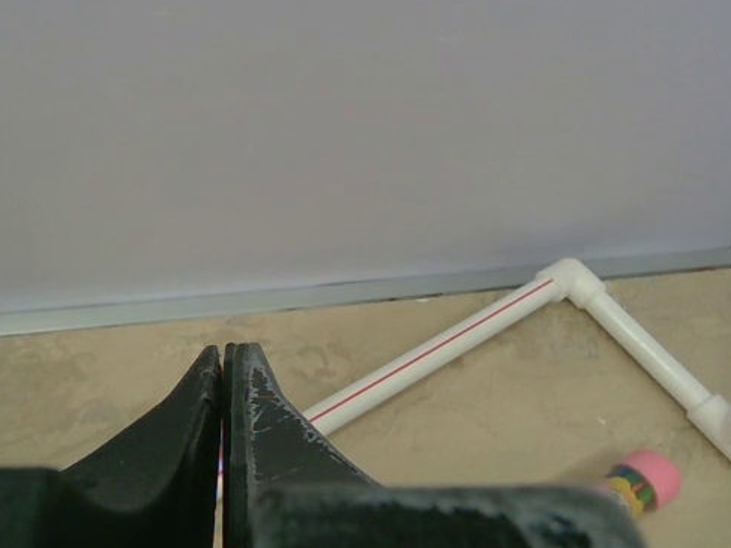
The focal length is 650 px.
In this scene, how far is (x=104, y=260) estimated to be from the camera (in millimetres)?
513

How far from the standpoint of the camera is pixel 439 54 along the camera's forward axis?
0.447 metres

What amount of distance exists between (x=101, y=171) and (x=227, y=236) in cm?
12.5

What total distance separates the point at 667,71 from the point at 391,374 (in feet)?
1.050

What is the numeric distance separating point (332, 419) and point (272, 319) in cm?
11.1

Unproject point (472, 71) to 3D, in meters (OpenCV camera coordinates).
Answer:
(0.074, -0.144, 0.468)

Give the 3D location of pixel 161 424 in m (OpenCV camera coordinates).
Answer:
(-0.030, 0.022, 0.091)

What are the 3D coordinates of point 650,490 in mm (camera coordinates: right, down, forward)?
(211, 162, 525)

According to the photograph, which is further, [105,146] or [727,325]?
[727,325]

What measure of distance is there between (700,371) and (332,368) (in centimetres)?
34.9

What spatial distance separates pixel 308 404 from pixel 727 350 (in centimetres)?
41.6

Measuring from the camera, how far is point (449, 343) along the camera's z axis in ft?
1.906

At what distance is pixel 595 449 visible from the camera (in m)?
0.578

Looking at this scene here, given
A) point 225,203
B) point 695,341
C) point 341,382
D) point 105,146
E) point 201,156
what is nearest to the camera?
point 105,146

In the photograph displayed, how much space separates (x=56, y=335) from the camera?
0.518 metres

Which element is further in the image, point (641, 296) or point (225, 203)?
point (641, 296)

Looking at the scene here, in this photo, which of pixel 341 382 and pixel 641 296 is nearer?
pixel 341 382

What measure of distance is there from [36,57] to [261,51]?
0.453 feet

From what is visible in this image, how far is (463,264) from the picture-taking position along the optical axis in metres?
0.667

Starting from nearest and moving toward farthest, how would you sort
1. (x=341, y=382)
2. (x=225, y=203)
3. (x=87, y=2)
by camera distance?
(x=87, y=2) < (x=225, y=203) < (x=341, y=382)

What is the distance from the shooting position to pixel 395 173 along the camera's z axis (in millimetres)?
531

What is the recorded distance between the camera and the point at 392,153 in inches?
20.17

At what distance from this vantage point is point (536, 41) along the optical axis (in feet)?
1.522
